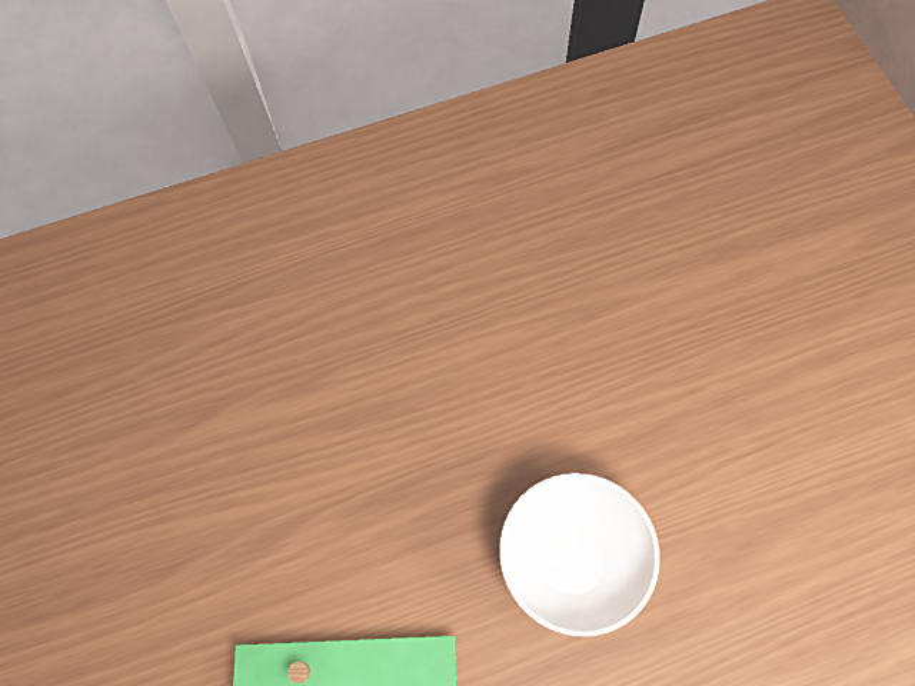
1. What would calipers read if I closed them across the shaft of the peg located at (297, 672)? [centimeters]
1.6 cm
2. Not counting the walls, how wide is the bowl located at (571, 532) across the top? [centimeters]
12.4 cm
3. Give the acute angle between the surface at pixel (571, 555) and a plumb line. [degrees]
90°
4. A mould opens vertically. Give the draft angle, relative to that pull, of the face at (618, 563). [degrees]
48°
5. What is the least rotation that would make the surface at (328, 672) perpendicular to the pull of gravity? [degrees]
0°
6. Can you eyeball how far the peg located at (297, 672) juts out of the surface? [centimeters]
1.4 cm
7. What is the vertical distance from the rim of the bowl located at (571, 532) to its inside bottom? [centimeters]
6.0 cm
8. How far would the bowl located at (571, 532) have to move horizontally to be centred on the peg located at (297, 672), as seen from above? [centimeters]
24.9 cm
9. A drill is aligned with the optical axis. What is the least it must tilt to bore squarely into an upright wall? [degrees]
68°
